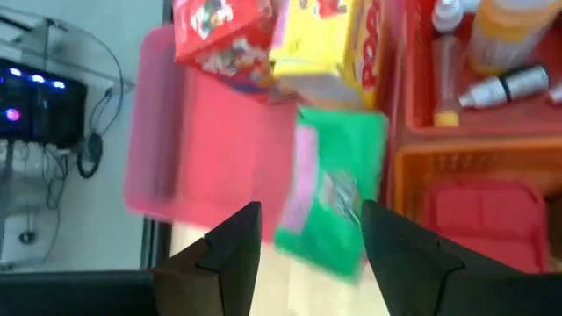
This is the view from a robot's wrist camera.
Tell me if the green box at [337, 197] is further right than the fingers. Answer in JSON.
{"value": true}
